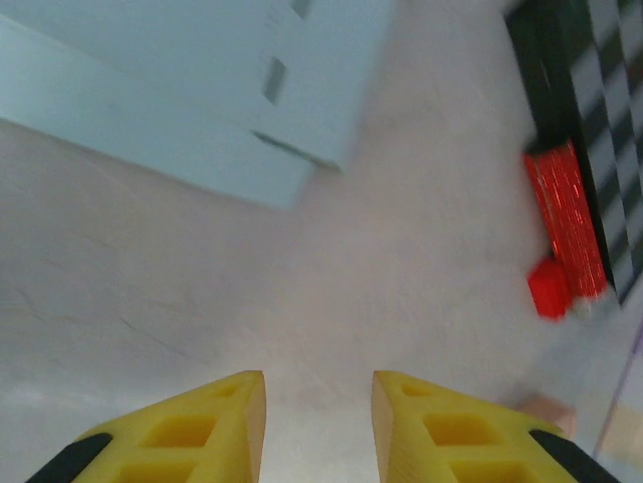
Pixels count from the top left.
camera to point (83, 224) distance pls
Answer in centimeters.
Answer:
18.7
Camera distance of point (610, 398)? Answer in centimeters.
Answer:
61.0
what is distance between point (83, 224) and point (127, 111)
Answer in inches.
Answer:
2.3
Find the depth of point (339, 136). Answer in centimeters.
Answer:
21.6
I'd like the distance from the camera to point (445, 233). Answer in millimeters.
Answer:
326
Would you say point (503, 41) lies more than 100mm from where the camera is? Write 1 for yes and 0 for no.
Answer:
1
